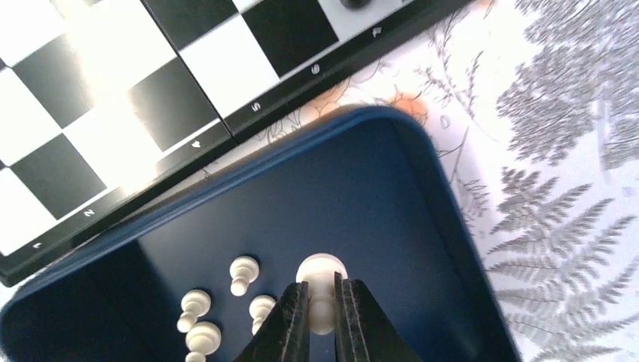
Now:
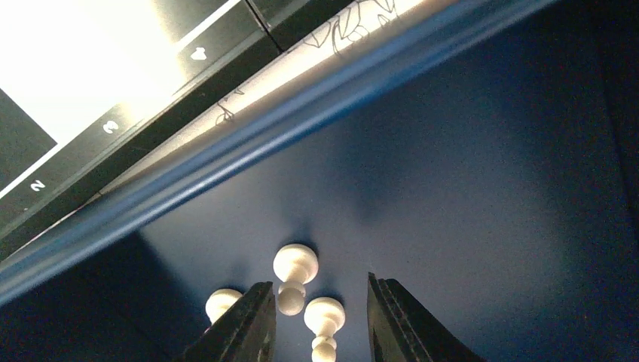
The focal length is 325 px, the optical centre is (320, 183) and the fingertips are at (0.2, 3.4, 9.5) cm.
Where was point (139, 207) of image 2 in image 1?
[144, 226]
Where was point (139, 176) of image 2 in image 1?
[149, 209]
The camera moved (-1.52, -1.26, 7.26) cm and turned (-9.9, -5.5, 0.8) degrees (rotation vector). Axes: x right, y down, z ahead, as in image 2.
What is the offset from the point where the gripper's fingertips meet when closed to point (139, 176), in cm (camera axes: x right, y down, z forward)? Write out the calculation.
Same point in image 1: (149, 209)
Lens distortion: small
Without the rotation = (149, 209) rotated by (9.9, 5.5, -0.8) degrees = (187, 155)
Shift in x = 187 − 139 = 48 px
Pixels from centre = 187 − 320 = -133 px
Depth = (focal length × move right − pixels from centre × move ahead) ÷ shift = (325 × (-1.52) − (-133) × 7.26) ÷ 48 = (-494 − (-965.58)) ÷ 48 = 471.58 ÷ 48 = 9.8 cm
Right of the camera = (x − centre x) × depth ÷ focal length = (139 − 320) × 9.8 ÷ 325 = -5.5 cm
Down from the camera = (y − centre y) × depth ÷ focal length = (176 − 183) × 9.8 ÷ 325 = -0.2 cm
From the fingertips = (right, down, depth) − fingertips = (-5.5, -0.2, 9.8) − (0.2, 3.4, 9.5) = (-5.7, -3.6, 0.3) cm
Between the fingers? no
